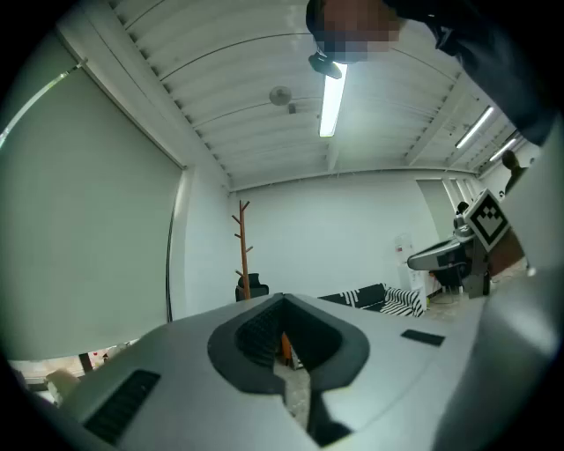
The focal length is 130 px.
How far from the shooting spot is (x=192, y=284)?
4.017ft

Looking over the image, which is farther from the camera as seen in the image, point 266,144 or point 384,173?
point 384,173

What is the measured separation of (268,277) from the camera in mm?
2104

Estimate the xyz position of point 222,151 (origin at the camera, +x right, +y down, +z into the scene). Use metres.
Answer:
(-0.955, -1.224, 1.896)

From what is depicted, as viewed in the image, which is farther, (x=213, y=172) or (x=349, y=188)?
(x=349, y=188)

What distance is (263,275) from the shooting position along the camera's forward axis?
2129 mm

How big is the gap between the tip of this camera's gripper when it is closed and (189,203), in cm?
174.5

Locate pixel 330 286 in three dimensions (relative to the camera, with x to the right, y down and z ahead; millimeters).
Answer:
(786, 950, 1931)

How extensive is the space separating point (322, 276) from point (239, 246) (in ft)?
4.98

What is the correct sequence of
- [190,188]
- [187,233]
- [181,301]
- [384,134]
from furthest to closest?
[384,134], [190,188], [187,233], [181,301]

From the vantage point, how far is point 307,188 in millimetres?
2507

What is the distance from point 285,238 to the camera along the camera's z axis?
2.27 metres

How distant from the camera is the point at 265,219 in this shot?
2.42 meters

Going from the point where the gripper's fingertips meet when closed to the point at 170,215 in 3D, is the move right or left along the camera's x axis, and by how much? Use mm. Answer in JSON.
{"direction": "left", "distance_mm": 1356}

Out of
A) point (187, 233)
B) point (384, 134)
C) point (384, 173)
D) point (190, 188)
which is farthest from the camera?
point (384, 173)

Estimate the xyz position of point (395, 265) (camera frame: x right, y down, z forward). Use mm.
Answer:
(1994, 678, 1859)

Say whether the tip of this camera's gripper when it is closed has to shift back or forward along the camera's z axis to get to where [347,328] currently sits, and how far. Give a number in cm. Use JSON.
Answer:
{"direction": "back", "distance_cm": 5.2}

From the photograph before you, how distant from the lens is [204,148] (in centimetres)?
165.8

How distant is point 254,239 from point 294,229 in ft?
2.43

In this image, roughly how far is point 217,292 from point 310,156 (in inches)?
104.78

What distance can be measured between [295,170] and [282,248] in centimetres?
149.8

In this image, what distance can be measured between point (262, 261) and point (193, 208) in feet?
4.39

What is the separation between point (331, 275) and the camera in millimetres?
1987

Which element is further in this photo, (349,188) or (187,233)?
(349,188)

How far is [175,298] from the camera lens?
1085 millimetres

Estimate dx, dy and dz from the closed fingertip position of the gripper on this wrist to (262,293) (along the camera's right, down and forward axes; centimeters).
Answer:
(-23.8, 75.7, 138.9)

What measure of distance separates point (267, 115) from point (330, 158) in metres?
1.26
